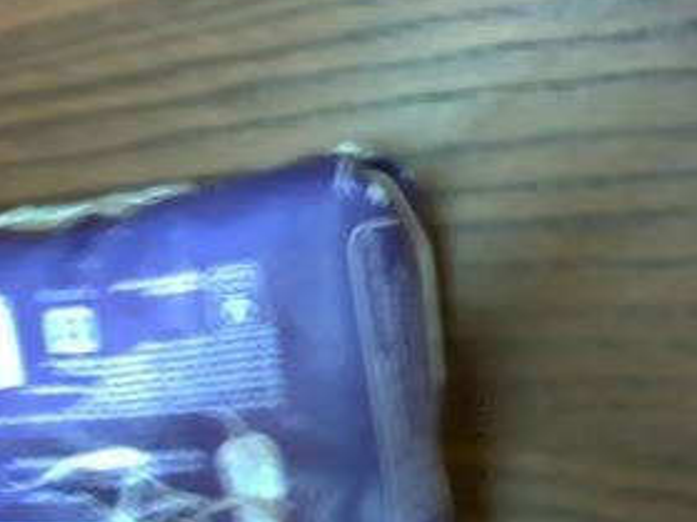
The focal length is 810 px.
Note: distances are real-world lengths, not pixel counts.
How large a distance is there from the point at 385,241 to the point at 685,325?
0.080m

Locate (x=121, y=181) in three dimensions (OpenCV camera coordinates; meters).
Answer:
(-0.058, -0.020, 0.205)

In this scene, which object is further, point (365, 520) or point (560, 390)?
point (560, 390)

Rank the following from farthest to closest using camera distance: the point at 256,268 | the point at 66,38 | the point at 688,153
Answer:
the point at 66,38 > the point at 688,153 > the point at 256,268

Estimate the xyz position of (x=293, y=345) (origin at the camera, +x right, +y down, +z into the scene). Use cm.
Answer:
(-1.0, 1.5, 14.4)

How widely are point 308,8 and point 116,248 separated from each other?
0.255 feet

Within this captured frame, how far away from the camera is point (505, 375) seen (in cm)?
19.2

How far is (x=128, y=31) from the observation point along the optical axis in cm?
20.0

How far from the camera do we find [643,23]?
17.9 centimetres

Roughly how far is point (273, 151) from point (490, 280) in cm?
6.0

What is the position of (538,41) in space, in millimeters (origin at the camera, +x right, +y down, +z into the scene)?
(41, -47, 183)

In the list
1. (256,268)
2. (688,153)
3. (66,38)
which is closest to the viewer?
(256,268)

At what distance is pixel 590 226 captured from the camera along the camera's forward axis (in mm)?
185

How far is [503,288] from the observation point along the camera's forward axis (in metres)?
0.190

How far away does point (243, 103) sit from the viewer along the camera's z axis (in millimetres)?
196

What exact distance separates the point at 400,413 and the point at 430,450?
1.3 centimetres

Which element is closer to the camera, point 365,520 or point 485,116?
point 365,520

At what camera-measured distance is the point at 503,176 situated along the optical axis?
187 mm

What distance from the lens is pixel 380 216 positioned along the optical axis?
0.144 m

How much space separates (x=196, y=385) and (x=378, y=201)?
47 mm

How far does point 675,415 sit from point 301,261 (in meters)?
0.100

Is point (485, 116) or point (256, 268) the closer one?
point (256, 268)

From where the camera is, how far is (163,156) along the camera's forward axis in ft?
0.661
